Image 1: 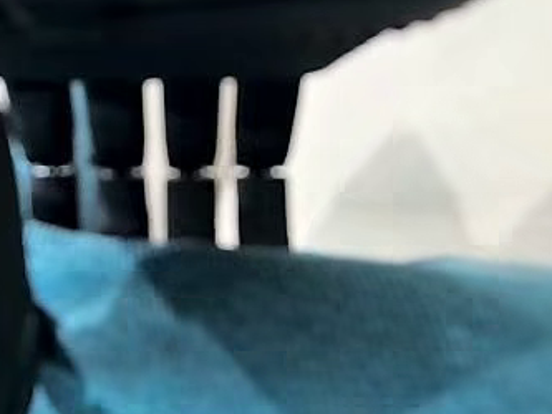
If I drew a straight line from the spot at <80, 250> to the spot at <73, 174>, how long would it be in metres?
0.024 metres
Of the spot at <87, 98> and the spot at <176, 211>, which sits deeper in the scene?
the spot at <176, 211>
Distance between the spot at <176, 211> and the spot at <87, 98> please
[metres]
0.039 metres
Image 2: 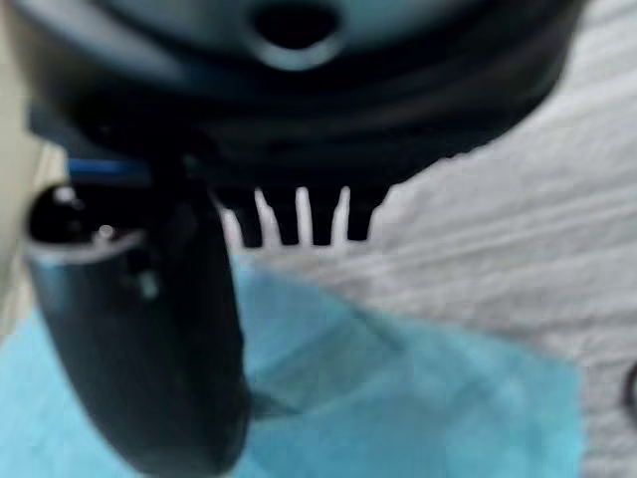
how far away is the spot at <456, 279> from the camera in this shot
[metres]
0.259 metres
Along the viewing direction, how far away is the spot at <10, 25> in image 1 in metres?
0.055 metres
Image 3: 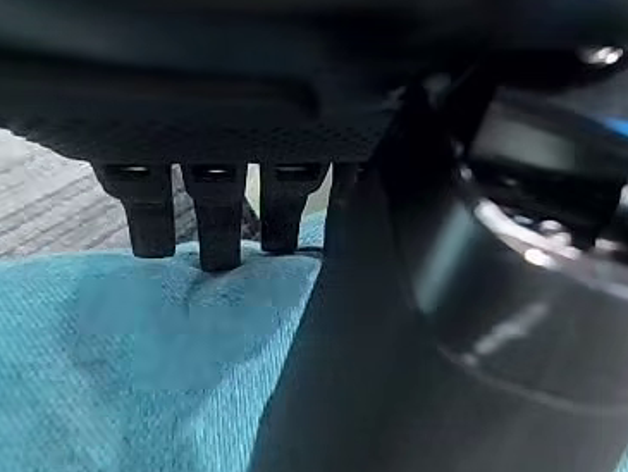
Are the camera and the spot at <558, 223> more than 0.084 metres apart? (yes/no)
no
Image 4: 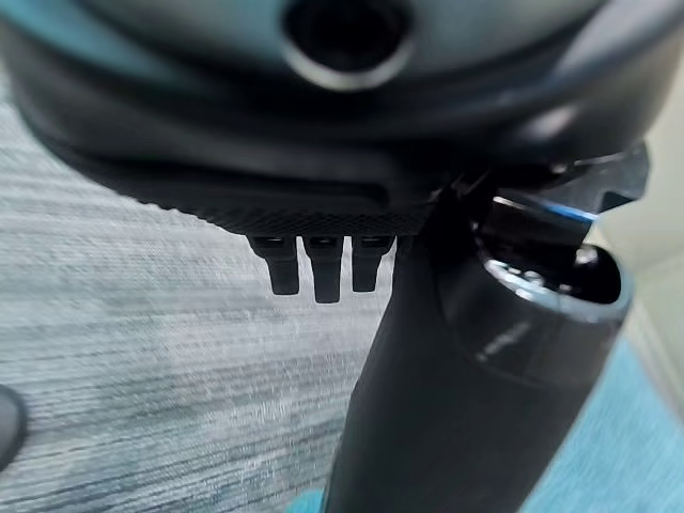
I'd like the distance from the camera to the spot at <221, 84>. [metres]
0.047 metres
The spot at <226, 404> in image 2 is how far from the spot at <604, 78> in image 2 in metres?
0.355 metres
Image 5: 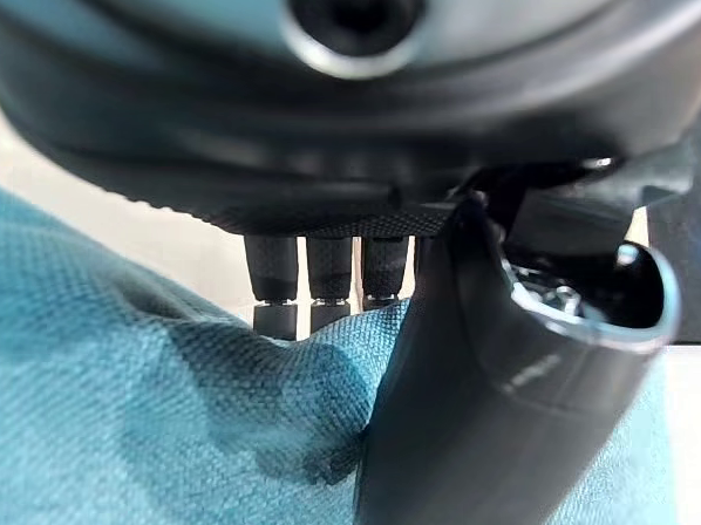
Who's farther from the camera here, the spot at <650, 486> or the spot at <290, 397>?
the spot at <650, 486>
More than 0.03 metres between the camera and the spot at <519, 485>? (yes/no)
yes
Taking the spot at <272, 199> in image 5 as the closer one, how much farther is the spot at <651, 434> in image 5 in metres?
0.065 metres
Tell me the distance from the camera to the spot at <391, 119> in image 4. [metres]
0.050 metres
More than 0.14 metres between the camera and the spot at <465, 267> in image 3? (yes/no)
no
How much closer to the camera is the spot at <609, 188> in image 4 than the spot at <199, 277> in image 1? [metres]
0.056 metres
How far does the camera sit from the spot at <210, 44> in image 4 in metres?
0.043 metres
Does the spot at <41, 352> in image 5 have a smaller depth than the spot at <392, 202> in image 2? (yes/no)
yes
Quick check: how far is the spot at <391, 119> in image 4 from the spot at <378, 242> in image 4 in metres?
0.064 metres
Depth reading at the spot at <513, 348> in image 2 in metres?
0.226 metres
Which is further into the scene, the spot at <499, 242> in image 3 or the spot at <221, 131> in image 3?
the spot at <221, 131> in image 3
